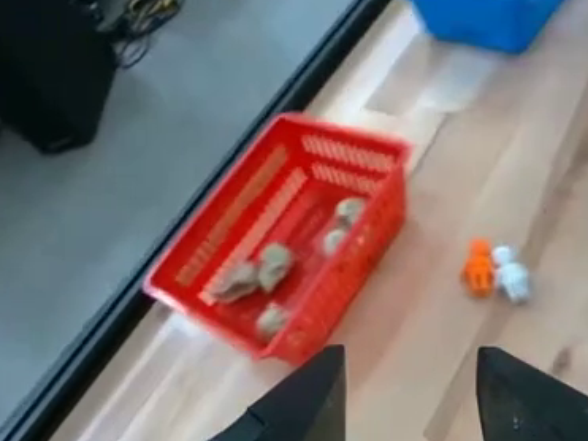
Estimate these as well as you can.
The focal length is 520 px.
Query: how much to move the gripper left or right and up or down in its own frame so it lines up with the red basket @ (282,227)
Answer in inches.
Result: left: 2.8 in / down: 1.5 in
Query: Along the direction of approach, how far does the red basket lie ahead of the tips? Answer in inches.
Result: about 10.6 in
